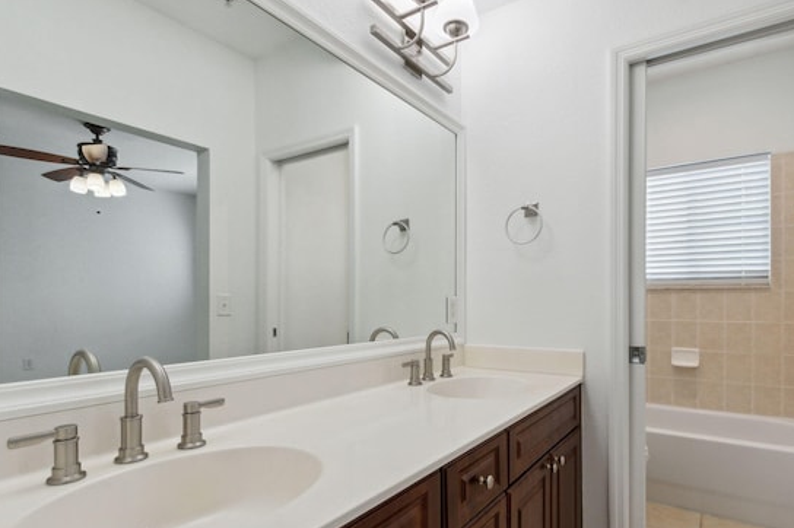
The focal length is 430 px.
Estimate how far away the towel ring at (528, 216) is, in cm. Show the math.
Endpoints: (523, 204), (523, 246)
True size ≈ 17.7 cm
Size in the image = 246 − 204 = 42 px
Distance = focal length × true size / size in the image = 430 × 17.7 / 42 = 181.2 cm
